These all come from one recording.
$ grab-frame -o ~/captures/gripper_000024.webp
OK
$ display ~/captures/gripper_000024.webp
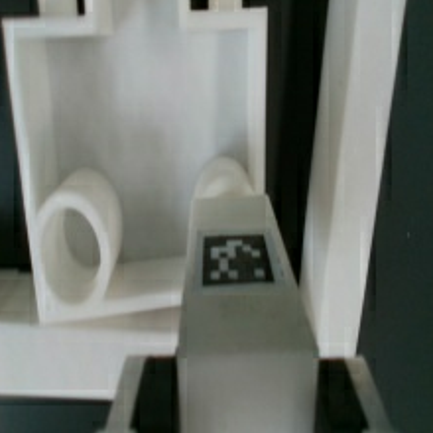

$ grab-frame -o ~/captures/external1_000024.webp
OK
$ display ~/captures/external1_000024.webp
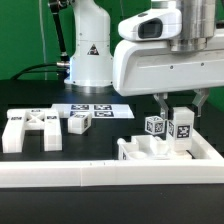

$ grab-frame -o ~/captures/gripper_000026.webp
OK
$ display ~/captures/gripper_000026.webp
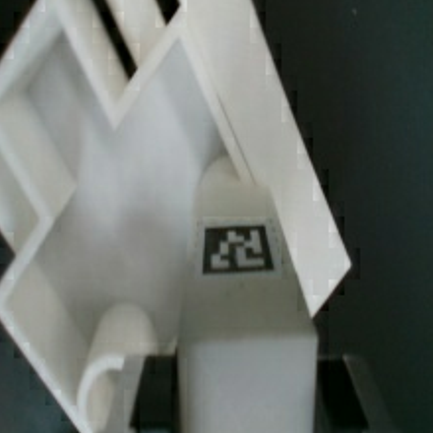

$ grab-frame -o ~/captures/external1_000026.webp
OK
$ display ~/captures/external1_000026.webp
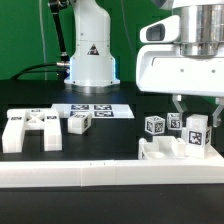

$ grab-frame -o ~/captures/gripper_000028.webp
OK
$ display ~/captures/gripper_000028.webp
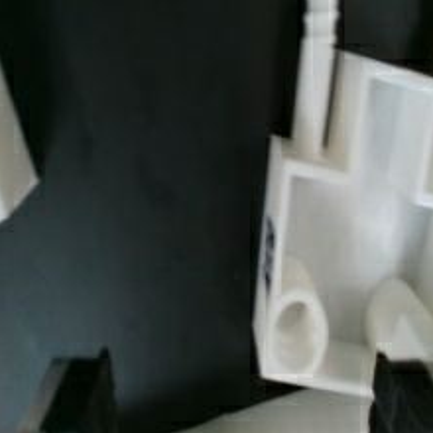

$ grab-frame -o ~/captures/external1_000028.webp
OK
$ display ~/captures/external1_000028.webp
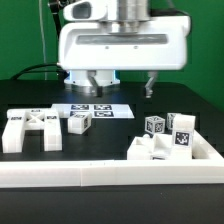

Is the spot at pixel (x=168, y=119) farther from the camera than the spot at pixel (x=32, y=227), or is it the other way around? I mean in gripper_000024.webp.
The spot at pixel (x=168, y=119).
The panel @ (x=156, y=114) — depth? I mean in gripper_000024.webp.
Approx. 154mm.
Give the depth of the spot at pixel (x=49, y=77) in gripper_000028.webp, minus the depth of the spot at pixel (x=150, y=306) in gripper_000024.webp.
23mm.
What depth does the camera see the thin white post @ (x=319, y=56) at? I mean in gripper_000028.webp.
Approx. 148mm.
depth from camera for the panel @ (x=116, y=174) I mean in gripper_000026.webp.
Approx. 149mm.
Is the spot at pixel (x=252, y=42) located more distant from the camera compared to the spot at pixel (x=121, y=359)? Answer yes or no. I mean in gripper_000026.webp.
No.
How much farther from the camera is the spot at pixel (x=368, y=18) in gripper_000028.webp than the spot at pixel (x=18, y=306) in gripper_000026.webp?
24mm.
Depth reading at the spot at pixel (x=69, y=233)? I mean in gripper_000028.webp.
Approx. 183mm.
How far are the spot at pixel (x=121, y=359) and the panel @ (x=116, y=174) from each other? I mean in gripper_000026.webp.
Approx. 48mm.
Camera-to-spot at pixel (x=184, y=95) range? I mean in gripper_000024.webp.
Approx. 154mm.
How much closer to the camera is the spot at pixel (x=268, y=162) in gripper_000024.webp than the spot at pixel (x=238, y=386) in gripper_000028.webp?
45mm.
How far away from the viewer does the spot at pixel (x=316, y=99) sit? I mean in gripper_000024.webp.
Approx. 159mm.
